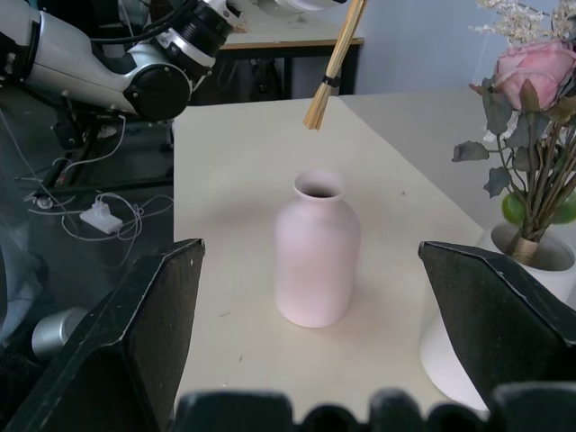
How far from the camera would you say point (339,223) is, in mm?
about 279 millimetres
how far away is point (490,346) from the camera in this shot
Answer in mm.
about 73 millimetres
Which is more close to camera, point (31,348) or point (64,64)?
point (64,64)
